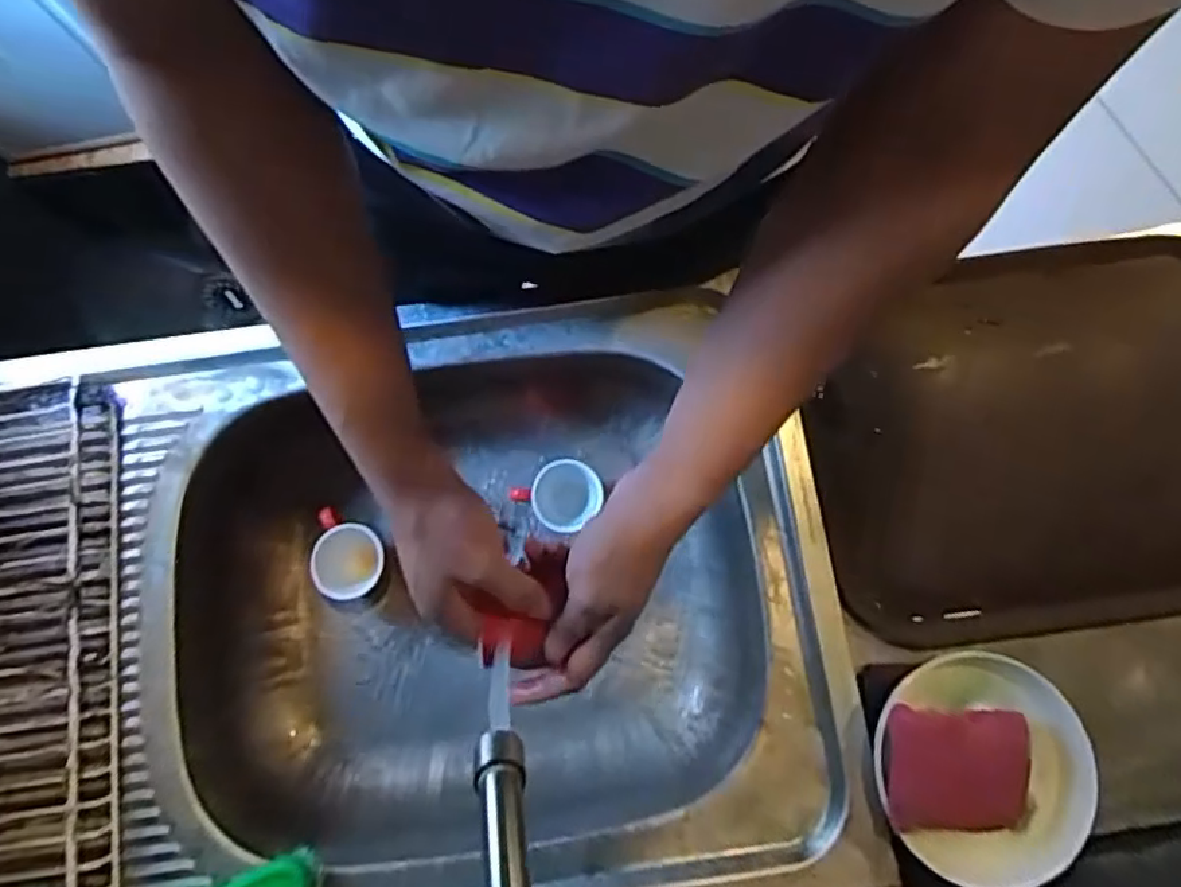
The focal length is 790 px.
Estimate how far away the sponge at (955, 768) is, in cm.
53.1
